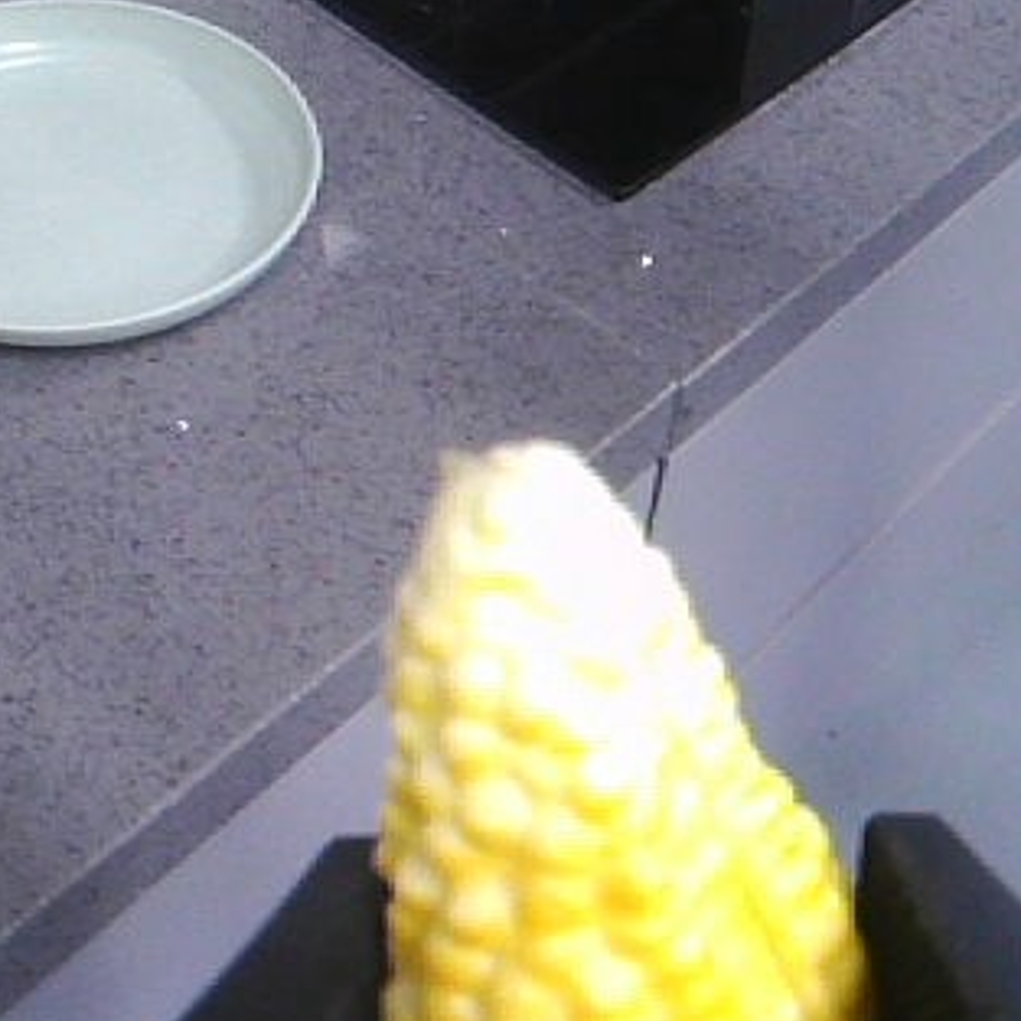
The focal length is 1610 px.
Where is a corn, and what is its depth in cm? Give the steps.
Location: (621, 1012)
Edge pixels: (391, 921), (847, 907)
Apparent size = √((847 − 391)² + (921 − 907)²) = 456 px
Physical size ≈ 3.0 cm
Depth = focal length × physical size ÷ apparent size = 1610 × 3.0 ÷ 456 = 10.6 cm
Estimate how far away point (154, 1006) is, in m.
0.594
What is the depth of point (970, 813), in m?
1.512
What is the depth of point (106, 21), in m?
0.712
